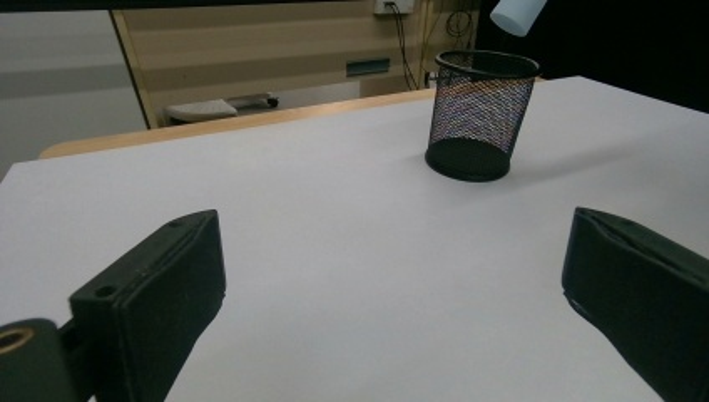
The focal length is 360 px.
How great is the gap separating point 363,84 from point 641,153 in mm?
1361

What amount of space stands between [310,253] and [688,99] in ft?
3.60

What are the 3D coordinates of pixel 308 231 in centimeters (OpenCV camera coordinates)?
(-3.5, 2.3, 27.0)

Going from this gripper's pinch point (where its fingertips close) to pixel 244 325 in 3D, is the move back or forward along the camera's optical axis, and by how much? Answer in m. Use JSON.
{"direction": "forward", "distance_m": 0.087}

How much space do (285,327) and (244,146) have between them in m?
0.24

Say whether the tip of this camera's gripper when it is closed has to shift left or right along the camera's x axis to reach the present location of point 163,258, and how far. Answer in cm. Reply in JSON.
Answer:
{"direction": "left", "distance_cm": 4.5}

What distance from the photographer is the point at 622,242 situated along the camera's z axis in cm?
7.4

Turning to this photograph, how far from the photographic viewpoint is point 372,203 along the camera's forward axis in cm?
30.3

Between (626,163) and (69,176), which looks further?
(626,163)

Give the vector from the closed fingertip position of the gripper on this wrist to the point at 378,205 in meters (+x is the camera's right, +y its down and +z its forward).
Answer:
(0.010, -0.004, 0.186)

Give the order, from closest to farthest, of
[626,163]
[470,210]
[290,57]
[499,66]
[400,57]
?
[470,210] < [499,66] < [626,163] < [290,57] < [400,57]

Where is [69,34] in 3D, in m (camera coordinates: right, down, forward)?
(-0.840, -0.489, 1.058)

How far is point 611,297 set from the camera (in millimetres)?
77

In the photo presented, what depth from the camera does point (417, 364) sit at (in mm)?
183

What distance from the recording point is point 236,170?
0.35m

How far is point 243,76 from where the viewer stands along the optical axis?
137.9cm

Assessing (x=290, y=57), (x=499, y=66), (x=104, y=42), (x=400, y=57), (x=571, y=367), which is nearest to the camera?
(x=571, y=367)

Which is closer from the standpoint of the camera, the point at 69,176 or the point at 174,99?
the point at 69,176

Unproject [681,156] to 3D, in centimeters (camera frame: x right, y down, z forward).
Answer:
(34.5, -4.7, 38.1)

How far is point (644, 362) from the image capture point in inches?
2.81

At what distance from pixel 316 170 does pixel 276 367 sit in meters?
0.20

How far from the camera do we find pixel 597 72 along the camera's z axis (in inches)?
44.00

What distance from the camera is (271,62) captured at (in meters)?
1.40

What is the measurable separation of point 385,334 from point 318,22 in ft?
4.63

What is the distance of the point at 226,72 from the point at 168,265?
1438 mm

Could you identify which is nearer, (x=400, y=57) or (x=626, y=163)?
(x=626, y=163)

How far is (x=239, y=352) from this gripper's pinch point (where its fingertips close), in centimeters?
12.3
